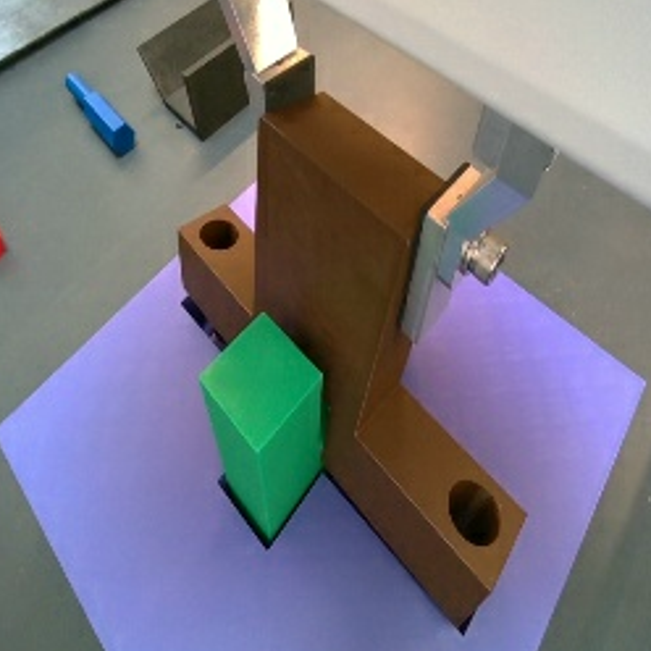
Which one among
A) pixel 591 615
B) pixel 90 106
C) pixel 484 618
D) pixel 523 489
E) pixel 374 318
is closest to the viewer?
pixel 374 318

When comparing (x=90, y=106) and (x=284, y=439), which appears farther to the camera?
(x=90, y=106)

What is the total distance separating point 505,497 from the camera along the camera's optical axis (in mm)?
158

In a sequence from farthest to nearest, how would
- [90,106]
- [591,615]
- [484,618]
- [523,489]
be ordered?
[90,106], [591,615], [523,489], [484,618]

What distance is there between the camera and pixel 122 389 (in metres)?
0.207

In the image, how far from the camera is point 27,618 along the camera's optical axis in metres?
0.213

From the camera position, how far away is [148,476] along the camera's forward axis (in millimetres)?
189

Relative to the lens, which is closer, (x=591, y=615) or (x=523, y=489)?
(x=523, y=489)

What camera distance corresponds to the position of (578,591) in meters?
0.212

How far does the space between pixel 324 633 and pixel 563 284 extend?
24.5cm

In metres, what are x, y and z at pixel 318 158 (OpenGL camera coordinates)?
(-0.002, 0.039, -0.129)

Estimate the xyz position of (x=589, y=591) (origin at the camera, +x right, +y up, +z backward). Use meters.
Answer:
(0.137, -0.104, -0.212)

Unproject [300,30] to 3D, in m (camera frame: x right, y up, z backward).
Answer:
(-0.027, 0.241, -0.444)

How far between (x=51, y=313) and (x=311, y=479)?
23.3cm

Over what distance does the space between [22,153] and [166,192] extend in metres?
0.151

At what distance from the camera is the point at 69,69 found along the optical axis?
16.83 inches

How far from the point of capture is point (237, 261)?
0.209 m

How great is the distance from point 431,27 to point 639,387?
199mm

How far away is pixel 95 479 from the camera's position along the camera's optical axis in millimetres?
188

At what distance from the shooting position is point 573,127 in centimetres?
6.2

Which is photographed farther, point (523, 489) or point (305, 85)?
point (523, 489)

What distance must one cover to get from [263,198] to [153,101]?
12.45 inches

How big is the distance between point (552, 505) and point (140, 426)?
7.57 inches
